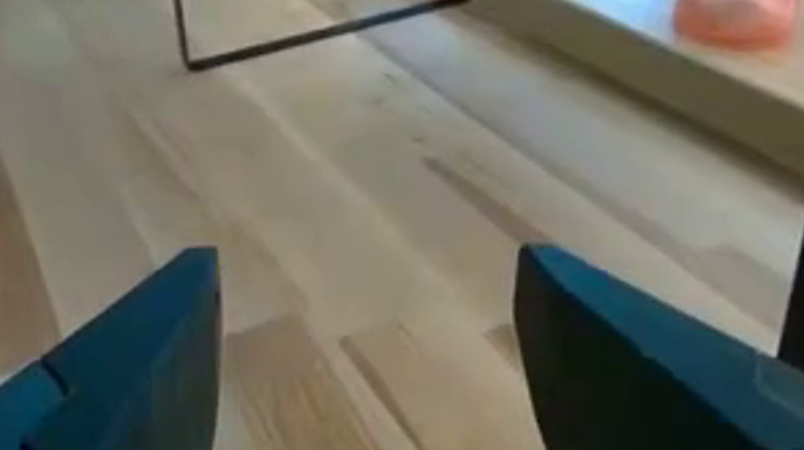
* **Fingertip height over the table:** 15.1 centimeters
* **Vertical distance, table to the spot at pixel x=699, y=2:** 15.3 centimeters
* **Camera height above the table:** 22.1 centimeters
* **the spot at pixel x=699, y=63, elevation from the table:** 14.6 centimeters
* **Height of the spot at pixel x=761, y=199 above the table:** 0.0 centimeters
